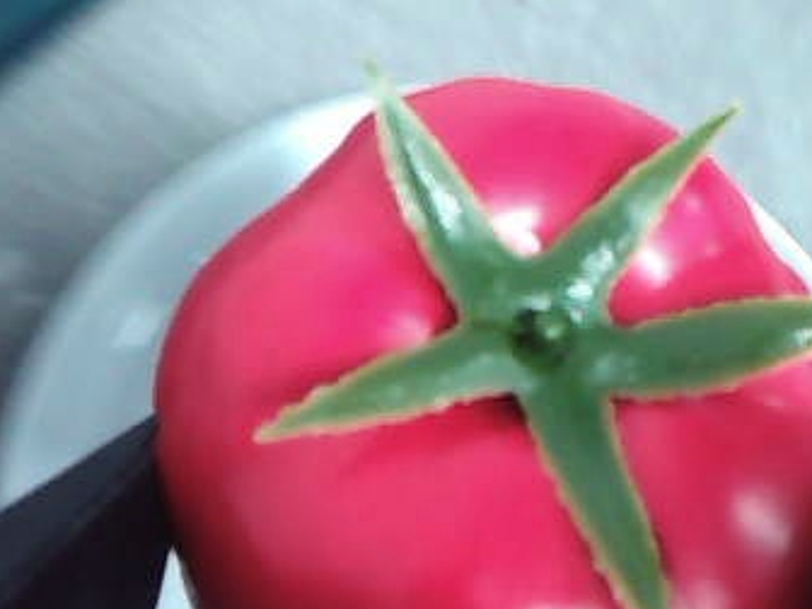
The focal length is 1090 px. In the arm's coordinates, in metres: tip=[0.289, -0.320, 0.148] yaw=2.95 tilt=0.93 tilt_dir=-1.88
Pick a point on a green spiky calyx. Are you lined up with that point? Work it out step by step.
Green spiky calyx: at (554, 320)
Spot straight below the gripper: (520, 438)
Offset right in the image: about 0.001 m
Offset up in the image: about 0.006 m
Image right, in the arm's axes = (cos(yaw), sin(yaw)) = (cos(2.95), sin(2.95)) = (-0.982, 0.190)
Image up, in the arm's axes = (-sin(yaw), cos(yaw)) = (-0.190, -0.982)
Move = offset right * image right + offset up * image up = 0.001 * (-0.982, 0.190) + 0.006 * (-0.190, -0.982) = (-0.002, -0.006) m
Target = tip + move = (0.289, -0.320) + (-0.002, -0.006) = (0.287, -0.326) m
Length of the move = sqrt((-0.002)^2 + (-0.006)^2) = 0.006 m
Lined up (within 0.02 m)? 0.006 < 0.02, so yes
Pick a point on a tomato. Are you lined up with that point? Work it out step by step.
Tomato: at (506, 489)
Spot straight below the gripper: (520, 438)
Offset right in the image: about -0.004 m
Offset up in the image: about -0.010 m
Image right, in the arm's axes = (cos(yaw), sin(yaw)) = (cos(2.95), sin(2.95)) = (-0.982, 0.190)
Image up, in the arm's axes = (-sin(yaw), cos(yaw)) = (-0.190, -0.982)
Move = offset right * image right + offset up * image up = -0.004 * (-0.982, 0.190) + (-0.010) * (-0.190, -0.982) = (0.006, 0.009) m
Target = tip + move = (0.289, -0.320) + (0.006, 0.009) = (0.295, -0.311) m
Length of the move = sqrt(0.006^2 + 0.009^2) = 0.011 m
Lined up (within 0.02 m)? 0.011 < 0.02, so yes
